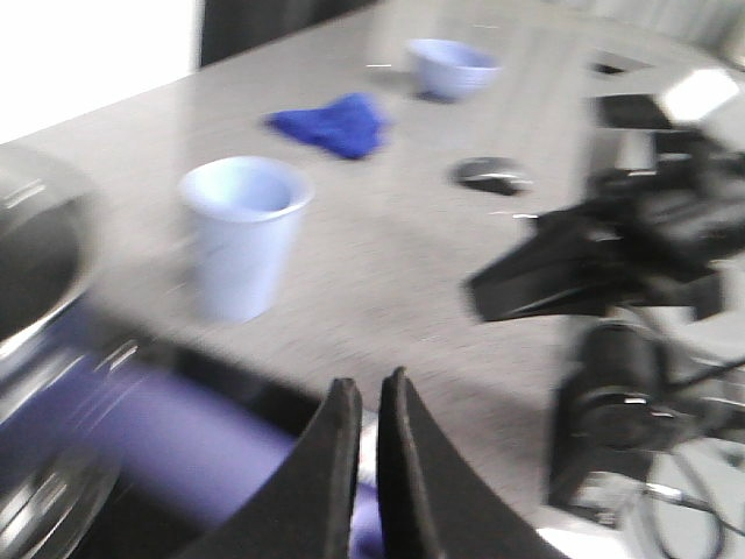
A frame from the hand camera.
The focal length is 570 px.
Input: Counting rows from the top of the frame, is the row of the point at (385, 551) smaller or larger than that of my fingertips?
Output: larger
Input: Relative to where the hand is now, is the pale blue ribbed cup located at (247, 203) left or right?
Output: left
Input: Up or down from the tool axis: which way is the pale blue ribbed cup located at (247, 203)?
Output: down
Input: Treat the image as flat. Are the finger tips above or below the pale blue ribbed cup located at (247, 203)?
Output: below
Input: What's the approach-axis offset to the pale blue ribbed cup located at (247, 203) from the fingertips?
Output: 0.339 meters
